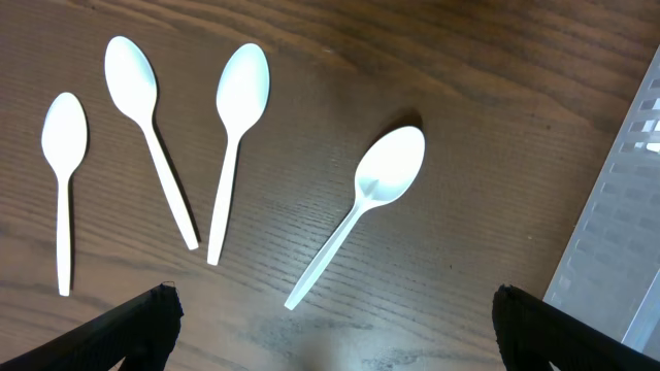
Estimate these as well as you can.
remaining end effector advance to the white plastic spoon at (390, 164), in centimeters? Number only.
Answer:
14.1
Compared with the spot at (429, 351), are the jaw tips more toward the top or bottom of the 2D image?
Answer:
top
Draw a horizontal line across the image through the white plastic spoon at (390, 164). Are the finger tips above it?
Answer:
no
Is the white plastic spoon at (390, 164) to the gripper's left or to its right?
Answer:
right
